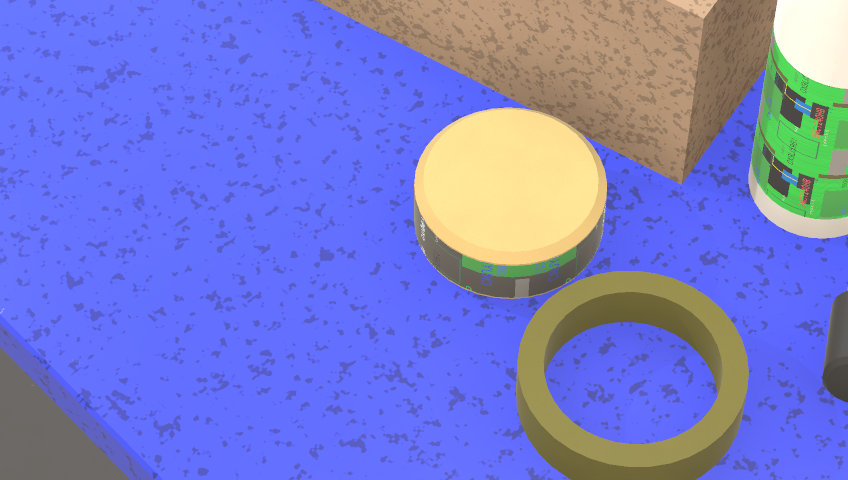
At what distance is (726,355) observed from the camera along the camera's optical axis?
1.22 meters

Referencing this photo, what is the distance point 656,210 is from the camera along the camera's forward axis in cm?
128.9

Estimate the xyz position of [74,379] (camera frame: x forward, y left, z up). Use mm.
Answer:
(1237, 151, -60)

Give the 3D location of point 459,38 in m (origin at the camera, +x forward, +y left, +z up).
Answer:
(1.311, -0.016, 0.092)

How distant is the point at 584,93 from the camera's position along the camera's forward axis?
1.29 m

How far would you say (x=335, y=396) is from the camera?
48.53 inches

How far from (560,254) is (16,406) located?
0.89 m

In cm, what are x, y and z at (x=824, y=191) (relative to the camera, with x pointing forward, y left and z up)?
(125.0, -17.5, 2.1)

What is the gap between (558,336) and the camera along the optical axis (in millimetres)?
1235

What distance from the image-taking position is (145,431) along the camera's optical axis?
1222 millimetres

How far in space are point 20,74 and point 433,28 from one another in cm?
19.4

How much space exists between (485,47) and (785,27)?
170 mm

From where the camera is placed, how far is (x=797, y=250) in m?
1.28

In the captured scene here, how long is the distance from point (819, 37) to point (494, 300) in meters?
0.19

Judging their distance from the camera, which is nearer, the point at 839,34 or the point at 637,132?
the point at 839,34

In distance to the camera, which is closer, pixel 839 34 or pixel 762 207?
pixel 839 34

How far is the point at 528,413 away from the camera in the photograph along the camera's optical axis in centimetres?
120.6

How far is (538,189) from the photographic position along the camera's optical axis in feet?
4.11

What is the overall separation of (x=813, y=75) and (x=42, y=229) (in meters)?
0.35

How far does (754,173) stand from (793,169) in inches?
1.46

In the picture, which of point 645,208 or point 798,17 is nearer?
point 798,17
